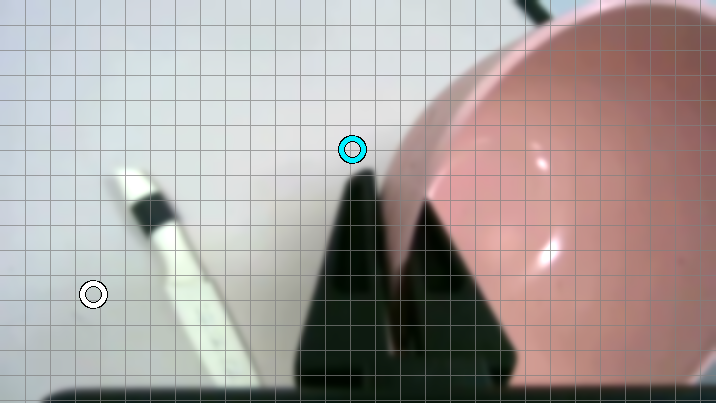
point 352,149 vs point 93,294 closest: point 93,294
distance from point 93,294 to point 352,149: 22.8 centimetres
